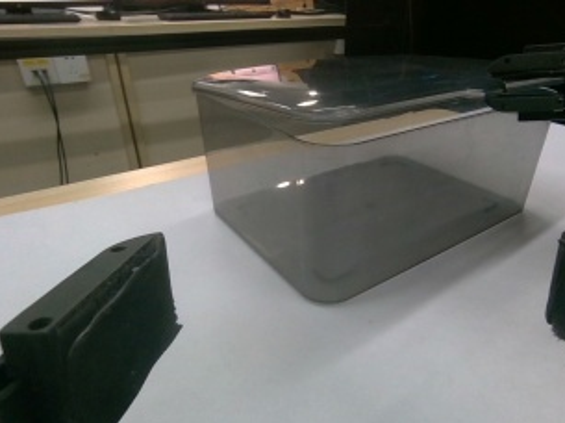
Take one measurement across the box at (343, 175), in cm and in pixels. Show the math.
Actual size ~ 24.9 cm
Edge pixels: (214, 197), (541, 143)
Apparent size = sqrt((541 - 214)**2 + (197 - 143)**2) = 331 px
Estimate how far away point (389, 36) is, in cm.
141.8
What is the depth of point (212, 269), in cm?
26.4
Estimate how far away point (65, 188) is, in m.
0.423
